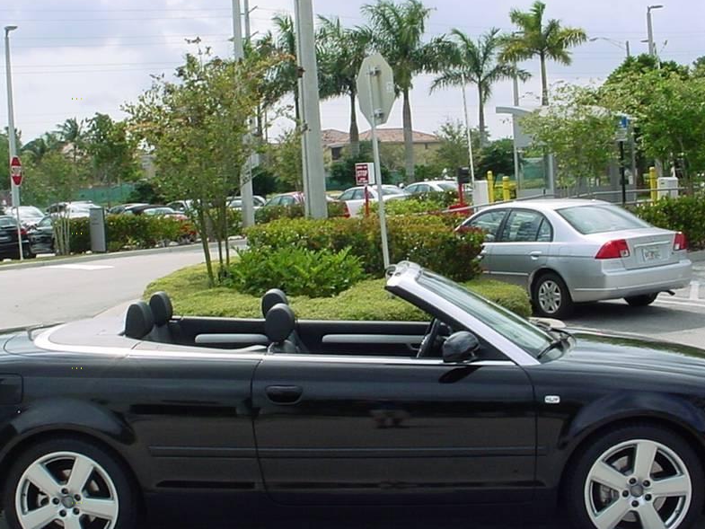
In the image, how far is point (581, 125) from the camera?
69.1 ft

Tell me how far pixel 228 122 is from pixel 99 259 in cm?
1404

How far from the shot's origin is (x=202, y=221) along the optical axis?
46.3 feet

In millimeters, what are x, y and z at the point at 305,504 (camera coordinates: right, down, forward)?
(-220, 1130, 4720)

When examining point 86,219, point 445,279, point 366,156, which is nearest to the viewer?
point 445,279

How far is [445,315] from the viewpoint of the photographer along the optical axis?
4.88 m

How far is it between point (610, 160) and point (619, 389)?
1844 centimetres

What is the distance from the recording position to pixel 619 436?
4.61m

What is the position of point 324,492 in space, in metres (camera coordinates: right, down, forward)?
(-0.13, 1.07, 4.70)

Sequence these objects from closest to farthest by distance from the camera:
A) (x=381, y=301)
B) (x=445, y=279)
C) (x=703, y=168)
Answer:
1. (x=445, y=279)
2. (x=381, y=301)
3. (x=703, y=168)

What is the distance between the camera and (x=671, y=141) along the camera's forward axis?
62.1 ft

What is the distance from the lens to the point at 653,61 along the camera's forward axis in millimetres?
48806

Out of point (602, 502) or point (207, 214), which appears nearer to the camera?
point (602, 502)

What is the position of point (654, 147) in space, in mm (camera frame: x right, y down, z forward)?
(5719, -2213, 18984)

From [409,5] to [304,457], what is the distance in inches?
1789

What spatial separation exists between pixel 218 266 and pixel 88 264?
10.8 meters

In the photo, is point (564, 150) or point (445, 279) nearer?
point (445, 279)

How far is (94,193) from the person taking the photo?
53.4 metres

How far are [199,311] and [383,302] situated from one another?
2.03 meters

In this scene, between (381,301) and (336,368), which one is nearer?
(336,368)

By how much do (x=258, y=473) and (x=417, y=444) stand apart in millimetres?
758

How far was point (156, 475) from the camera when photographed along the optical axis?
4.73 m

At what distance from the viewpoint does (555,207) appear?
12508 millimetres
